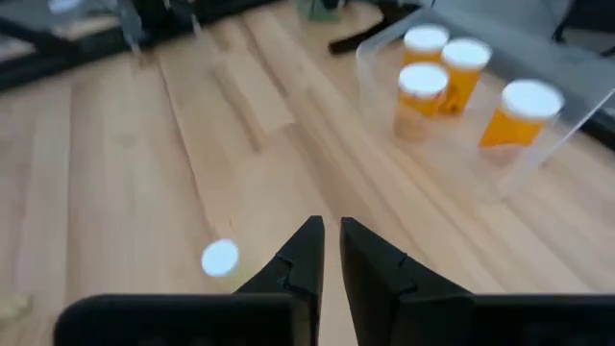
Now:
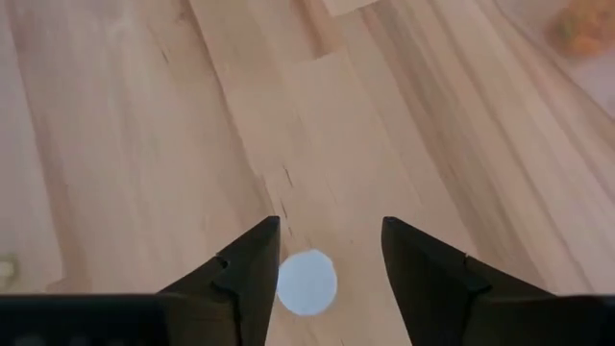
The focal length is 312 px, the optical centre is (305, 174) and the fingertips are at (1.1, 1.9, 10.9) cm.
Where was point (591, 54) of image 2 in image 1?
[420, 140]
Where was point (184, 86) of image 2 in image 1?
[169, 177]
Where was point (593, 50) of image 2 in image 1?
[420, 137]
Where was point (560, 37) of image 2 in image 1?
[402, 133]
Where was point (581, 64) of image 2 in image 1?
[418, 145]
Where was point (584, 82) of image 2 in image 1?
[423, 157]
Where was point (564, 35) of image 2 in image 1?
[402, 131]
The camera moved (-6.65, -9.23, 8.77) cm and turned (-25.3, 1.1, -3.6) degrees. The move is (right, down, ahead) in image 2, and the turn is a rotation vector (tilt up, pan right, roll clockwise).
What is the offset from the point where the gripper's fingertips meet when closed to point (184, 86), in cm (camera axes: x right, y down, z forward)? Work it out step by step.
Same point in image 1: (169, 177)
Lens distortion: small
Corrected for the turn = (169, 177) rotated by (25.3, -1.1, 3.6) degrees = (151, 19)
Parallax in y = 19 - 86 = -67 px
Pixels from centre = 19 - 174 = -155 px
Depth = (focal length · move down - pixels from centre · move ahead) / parallax = (312 · (-9.23) - (-155) · 8.77) / (-67) = (-2879.76 - (-1359.35)) / (-67) = -1520.41 / (-67) = 22.7 cm
Right of the camera = (x - centre x) · depth / focal length = (184 - 305) · 22.7 / 312 = -8.8 cm
Down from the camera = (y - centre y) · depth / focal length = (86 - 174) · 22.7 / 312 = -6.4 cm
From the fingertips = (right, down, depth) - fingertips = (-8.8, -6.4, 22.7) - (1.1, 1.9, 10.9) = (-9.9, -8.3, 11.8) cm
If I closed now, would that point be between the fingertips? no
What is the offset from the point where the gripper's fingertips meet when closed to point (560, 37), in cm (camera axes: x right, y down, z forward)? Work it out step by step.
Same point in image 1: (402, 133)
Lens distortion: small
Corrected for the turn = (402, 133) rotated by (25.3, -1.1, 3.6) degrees = (419, -18)
Parallax in x = 419 - 560 = -141 px
Pixels from centre = 419 - 305 = 114 px
Depth = (focal length · move right - pixels from centre · move ahead) / parallax = (312 · (-6.65) - 114 · 8.77) / (-141) = (-2074.8 - 999.78) / (-141) = -3074.58 / (-141) = 21.8 cm
Right of the camera ≈ 18.1 cm
Down from the camera ≈ -9.7 cm
From the fingertips = (right, down, depth) - fingertips = (18.1, -9.7, 21.8) - (1.1, 1.9, 10.9) = (17.0, -11.6, 10.9) cm
If I closed now, would that point be between the fingertips? no
